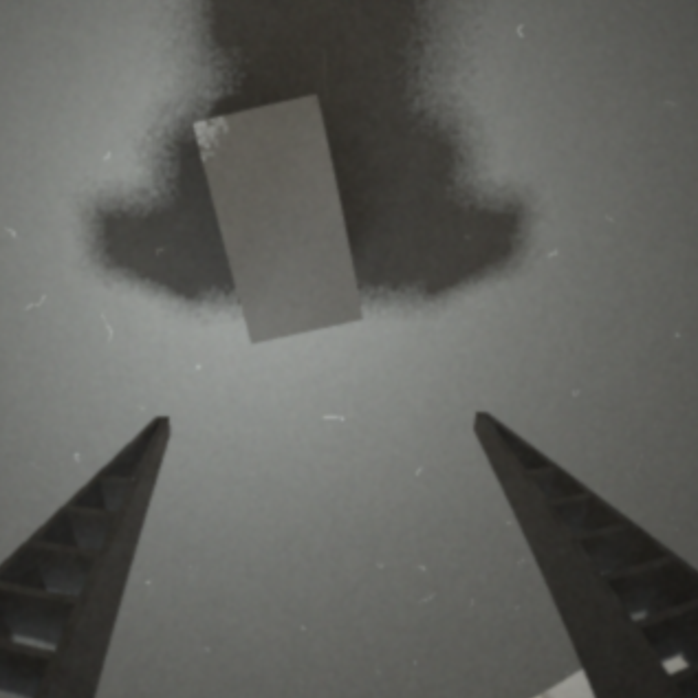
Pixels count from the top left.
distance the block seen at (280, 219) and the spot at pixel (421, 445) 4.9 in.
Tell me how far into the scene the spot at pixel (342, 663) sits, measured from the camera. 11.4 in.
For the block seen at (280, 219) and the spot at pixel (159, 538), which is farther from the camera? The spot at pixel (159, 538).
